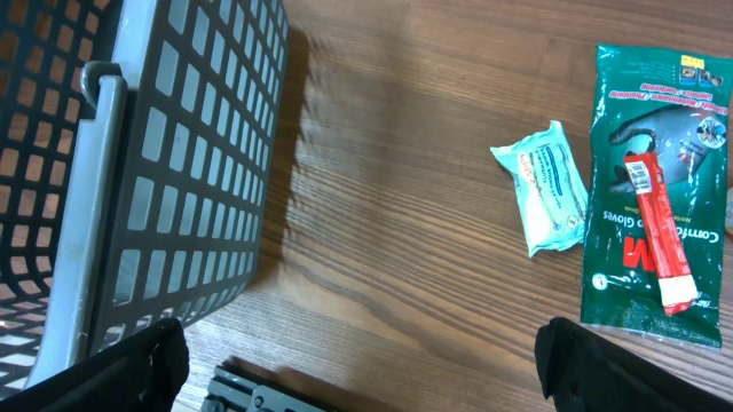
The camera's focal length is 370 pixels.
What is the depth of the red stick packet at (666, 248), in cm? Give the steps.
Physical size ~ 15.2 cm
Edges: (641, 154), (683, 310)
Size in the image = sqrt((683 - 641)**2 + (310 - 154)**2) = 162 px
Depth = focal length * physical size / size in the image = 370 * 15.2 / 162 = 34.7 cm
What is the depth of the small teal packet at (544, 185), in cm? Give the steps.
Physical size ~ 11.4 cm
Edges: (527, 137), (566, 247)
Size in the image = sqrt((566 - 527)**2 + (247 - 137)**2) = 117 px
Depth = focal length * physical size / size in the image = 370 * 11.4 / 117 = 36.1 cm
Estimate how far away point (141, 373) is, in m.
0.077
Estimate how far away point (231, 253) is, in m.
0.320
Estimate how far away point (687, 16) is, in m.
0.405
